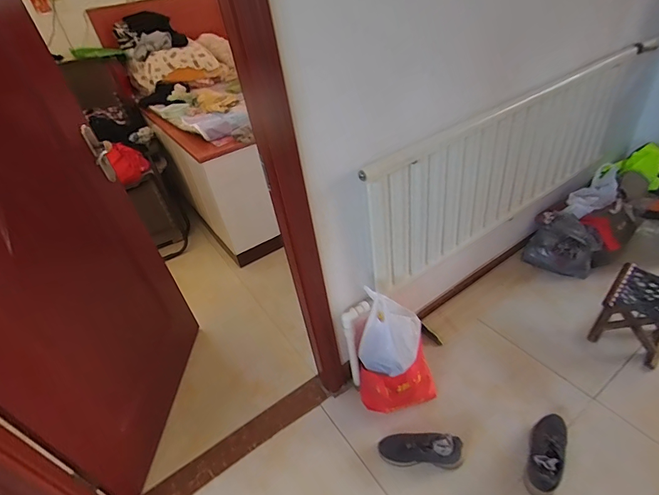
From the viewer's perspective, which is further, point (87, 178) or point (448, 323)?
point (448, 323)

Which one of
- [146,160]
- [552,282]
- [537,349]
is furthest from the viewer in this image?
[146,160]

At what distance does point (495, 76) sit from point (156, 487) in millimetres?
1785

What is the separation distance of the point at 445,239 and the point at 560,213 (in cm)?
96.6

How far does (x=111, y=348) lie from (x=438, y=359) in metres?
1.299

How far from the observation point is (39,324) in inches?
40.58

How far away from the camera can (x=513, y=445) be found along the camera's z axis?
1.345 meters

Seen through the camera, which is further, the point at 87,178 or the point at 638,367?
the point at 638,367

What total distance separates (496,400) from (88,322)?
1528 millimetres

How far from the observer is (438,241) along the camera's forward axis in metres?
1.471

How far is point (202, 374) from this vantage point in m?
1.725

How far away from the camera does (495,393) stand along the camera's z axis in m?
1.502

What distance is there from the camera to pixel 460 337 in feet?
5.678

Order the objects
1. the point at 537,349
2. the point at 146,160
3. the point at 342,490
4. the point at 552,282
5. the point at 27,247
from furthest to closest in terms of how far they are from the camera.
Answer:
the point at 146,160, the point at 552,282, the point at 537,349, the point at 342,490, the point at 27,247

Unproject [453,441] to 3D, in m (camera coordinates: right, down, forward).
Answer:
(0.422, 0.658, 1.243)

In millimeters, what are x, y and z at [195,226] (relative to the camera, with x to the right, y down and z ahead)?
(-981, -153, 2734)

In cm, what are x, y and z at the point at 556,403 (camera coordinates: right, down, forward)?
(87.1, 59.9, 139.9)

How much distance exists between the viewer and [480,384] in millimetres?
1538

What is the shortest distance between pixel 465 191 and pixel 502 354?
775 mm

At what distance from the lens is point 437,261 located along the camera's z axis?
1564mm

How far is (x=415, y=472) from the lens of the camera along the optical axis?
1.302 meters

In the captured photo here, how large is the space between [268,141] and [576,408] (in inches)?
57.89

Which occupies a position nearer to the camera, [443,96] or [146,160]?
[443,96]
